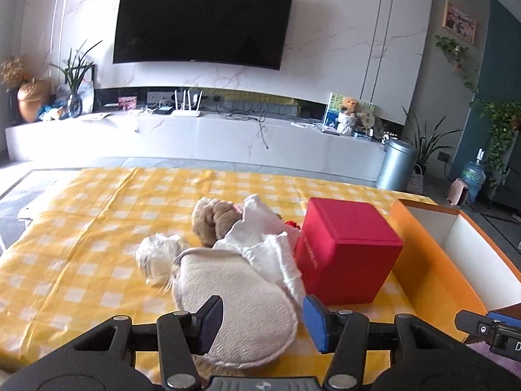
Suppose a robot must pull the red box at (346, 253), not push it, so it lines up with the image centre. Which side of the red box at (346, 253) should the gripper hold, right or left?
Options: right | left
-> left
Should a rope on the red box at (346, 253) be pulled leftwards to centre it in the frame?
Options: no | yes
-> yes
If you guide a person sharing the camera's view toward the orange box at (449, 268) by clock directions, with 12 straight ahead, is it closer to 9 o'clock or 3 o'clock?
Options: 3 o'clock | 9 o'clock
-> 3 o'clock
